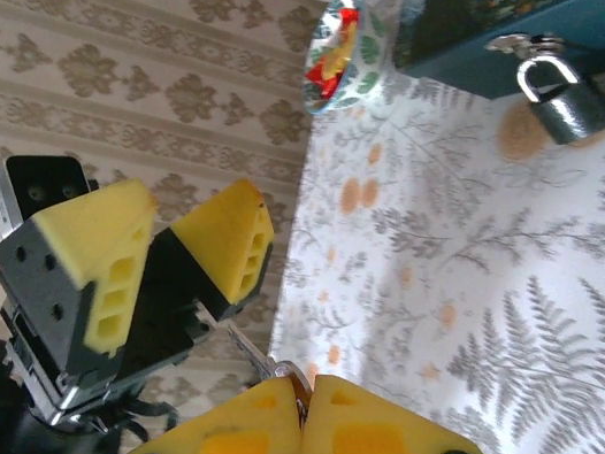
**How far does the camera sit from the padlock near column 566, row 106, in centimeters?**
It's 22.3 cm away.

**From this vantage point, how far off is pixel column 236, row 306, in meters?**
Its depth is about 0.236 m.

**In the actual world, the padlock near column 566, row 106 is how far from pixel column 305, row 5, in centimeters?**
roughly 54.0 cm

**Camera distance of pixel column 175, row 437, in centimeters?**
Around 6.8 cm.

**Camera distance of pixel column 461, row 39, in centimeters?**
The depth is 22.9 cm.

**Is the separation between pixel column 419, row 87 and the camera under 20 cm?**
no

